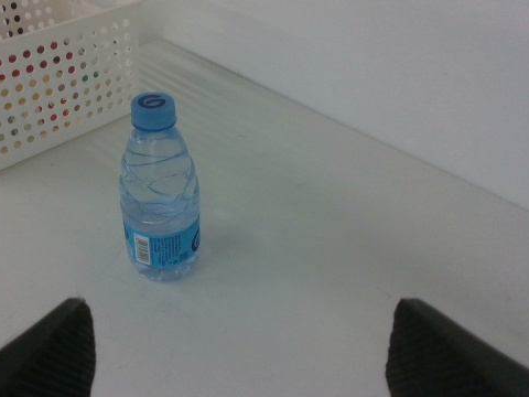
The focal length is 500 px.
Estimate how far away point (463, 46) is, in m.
0.505
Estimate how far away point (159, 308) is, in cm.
41.3
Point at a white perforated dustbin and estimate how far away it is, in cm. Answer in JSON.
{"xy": [10, 82], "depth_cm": 49.0}
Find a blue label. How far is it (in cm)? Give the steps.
Location: (160, 243)
Endpoints: (127, 247), (200, 241)
Size in the image = √((200 − 127)² + (247 − 241)²) = 73 px
Actual size ≈ 6.1 cm
Depth = focal length × actual size ÷ size in the image = 500 × 6.1 ÷ 73 = 41.8 cm
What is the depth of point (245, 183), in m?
0.551
